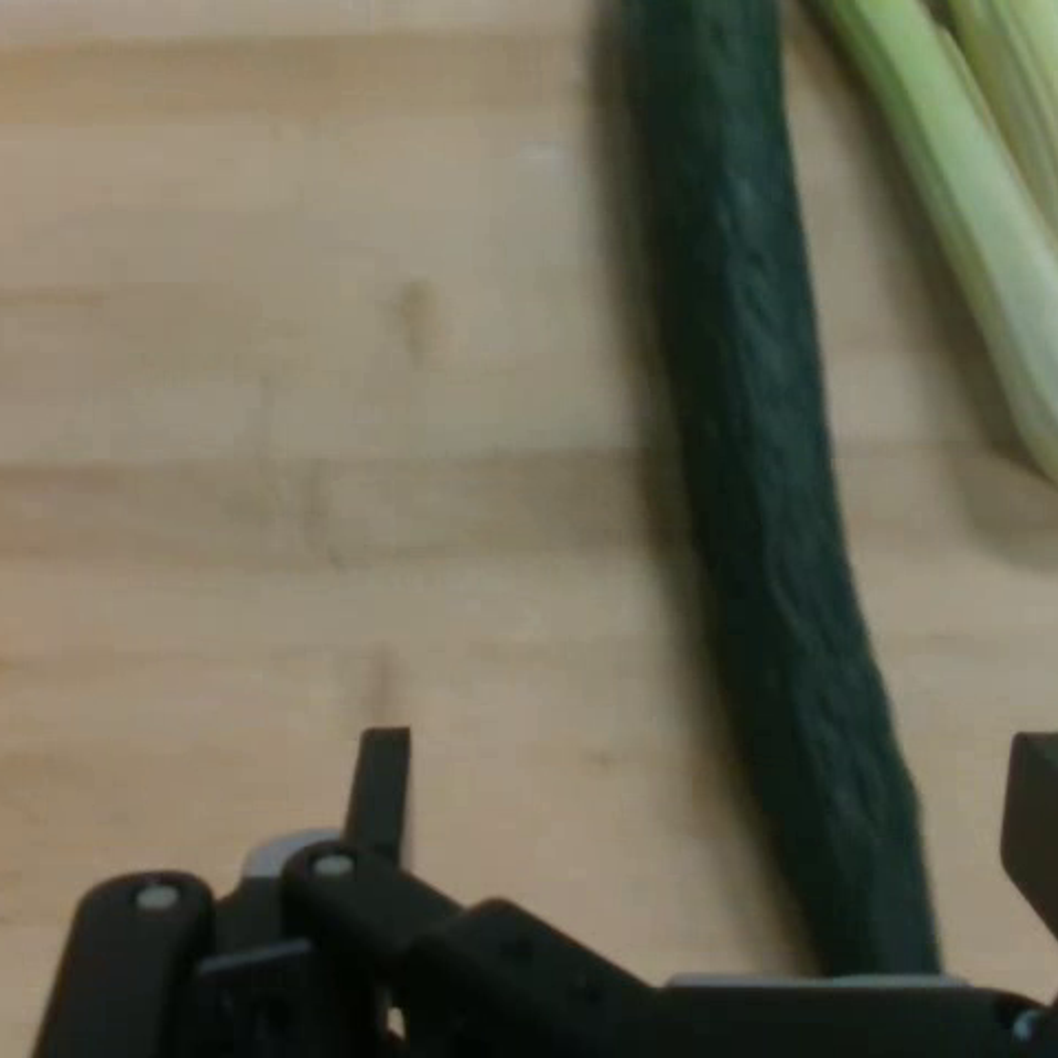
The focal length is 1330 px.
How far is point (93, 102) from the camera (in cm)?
36.4
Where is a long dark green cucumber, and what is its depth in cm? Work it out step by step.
Position in the image: (801, 684)
Endpoints: (691, 501), (834, 476)
Apparent size = sqrt((834 - 691)**2 + (501 - 476)**2) = 145 px
Real size ~ 3.2 cm
Distance = focal length * real size / apparent size = 1330 * 3.2 / 145 = 29.4 cm
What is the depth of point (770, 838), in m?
0.31
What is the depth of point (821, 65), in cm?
35.6
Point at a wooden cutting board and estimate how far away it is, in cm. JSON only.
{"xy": [219, 402], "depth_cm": 34.3}
